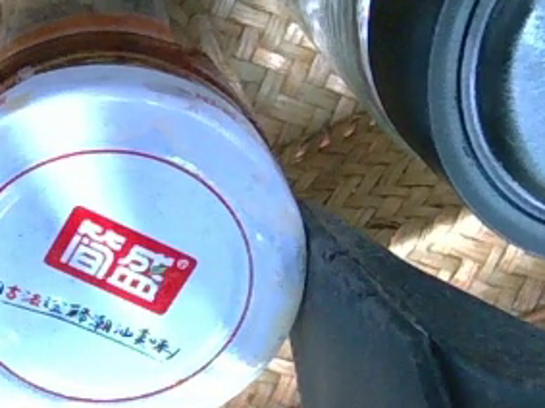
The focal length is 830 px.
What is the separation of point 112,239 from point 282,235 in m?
0.024

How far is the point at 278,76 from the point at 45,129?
120 mm

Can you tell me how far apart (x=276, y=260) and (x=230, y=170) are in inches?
0.61

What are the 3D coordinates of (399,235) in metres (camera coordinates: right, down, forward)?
(0.025, 0.006, 0.179)

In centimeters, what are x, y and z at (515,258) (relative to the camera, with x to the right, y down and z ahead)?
(6.8, 1.5, 26.0)

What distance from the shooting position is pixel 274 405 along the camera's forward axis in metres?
0.269

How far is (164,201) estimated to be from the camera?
0.370ft

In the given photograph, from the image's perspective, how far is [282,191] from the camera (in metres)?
0.118

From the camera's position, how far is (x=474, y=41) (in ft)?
0.351

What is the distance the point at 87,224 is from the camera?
0.112m

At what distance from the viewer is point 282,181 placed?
4.66 inches

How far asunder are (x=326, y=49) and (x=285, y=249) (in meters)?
0.050

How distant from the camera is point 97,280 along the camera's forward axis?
0.377 ft

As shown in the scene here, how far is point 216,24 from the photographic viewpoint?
21.0cm

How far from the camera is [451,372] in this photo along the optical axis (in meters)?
0.081

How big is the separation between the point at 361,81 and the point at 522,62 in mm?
31

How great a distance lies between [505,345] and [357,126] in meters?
0.142

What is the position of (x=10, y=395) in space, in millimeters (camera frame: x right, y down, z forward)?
(-38, 28, 119)
